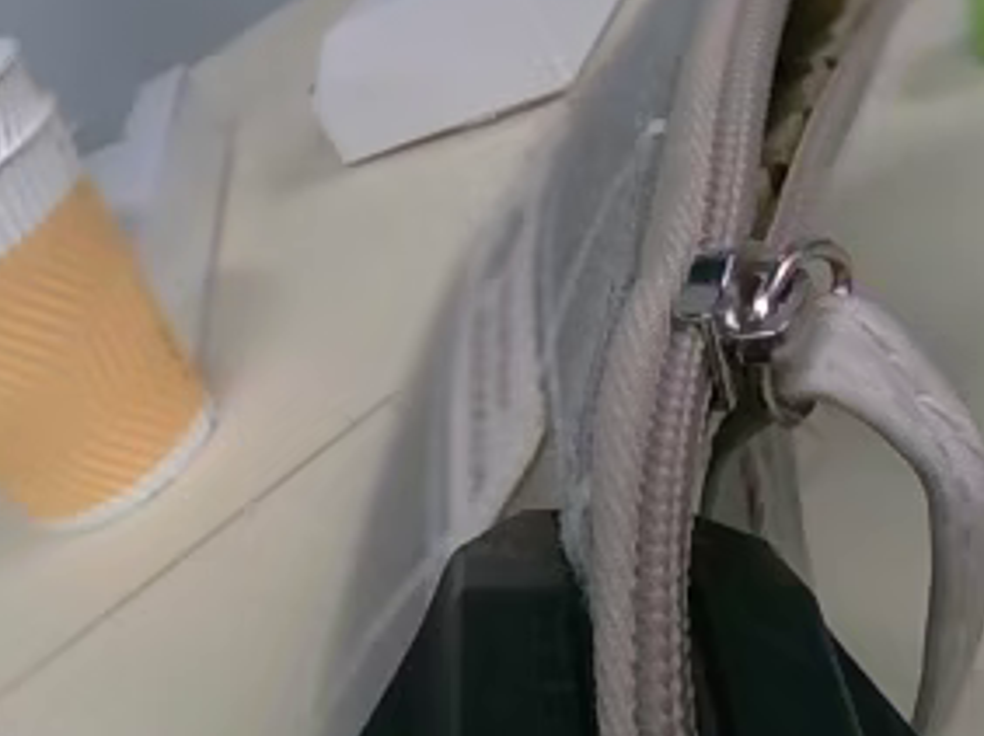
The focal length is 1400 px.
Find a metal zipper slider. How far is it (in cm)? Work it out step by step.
Position in the image: (741, 298)
Endpoints: (723, 409), (779, 248)
Span in pixels = sqrt((779 - 723)^2 + (409 - 248)^2) = 170 px
Physical span: about 1.0 cm
Distance from the camera = focal length * physical span / span in pixels = 1400 * 1.0 / 170 = 8.2 cm
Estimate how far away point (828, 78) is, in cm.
11.0
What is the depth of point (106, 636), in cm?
28.5
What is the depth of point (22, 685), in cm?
28.5
